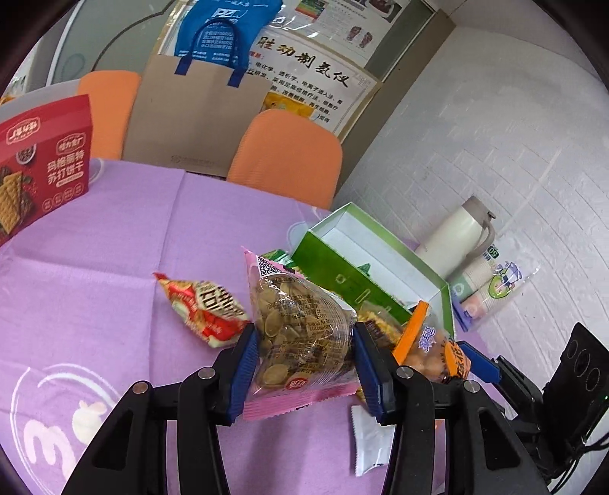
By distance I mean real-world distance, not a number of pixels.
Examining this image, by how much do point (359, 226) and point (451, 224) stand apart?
295 mm

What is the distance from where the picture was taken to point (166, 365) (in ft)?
0.549

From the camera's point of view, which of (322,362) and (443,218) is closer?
(322,362)

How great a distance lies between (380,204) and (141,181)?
89.5 centimetres

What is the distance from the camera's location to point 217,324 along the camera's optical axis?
16.6cm

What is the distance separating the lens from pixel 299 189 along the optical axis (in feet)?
2.432

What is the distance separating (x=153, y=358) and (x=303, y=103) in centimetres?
103.9

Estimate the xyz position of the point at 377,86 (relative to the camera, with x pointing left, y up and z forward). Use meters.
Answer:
(-0.327, 0.828, 0.796)

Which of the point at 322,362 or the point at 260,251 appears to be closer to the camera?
the point at 322,362

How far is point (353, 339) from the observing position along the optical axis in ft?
0.360

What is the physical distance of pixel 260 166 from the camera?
2.130 ft

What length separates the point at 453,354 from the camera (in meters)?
0.127

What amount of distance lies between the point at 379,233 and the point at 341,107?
2.561 ft

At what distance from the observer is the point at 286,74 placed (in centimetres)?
71.5

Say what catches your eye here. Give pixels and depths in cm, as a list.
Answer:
- purple bench (113, 266): 19.4 cm
- white sachet (367, 441): 18.2 cm
- pink seed packet (300, 327): 10.1 cm
- green box (335, 266): 30.6 cm
- red snack bag (205, 308): 17.9 cm

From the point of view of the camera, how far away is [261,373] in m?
0.097

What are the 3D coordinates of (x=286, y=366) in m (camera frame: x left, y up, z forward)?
(0.009, -0.043, 0.097)

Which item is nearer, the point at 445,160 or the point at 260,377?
the point at 260,377
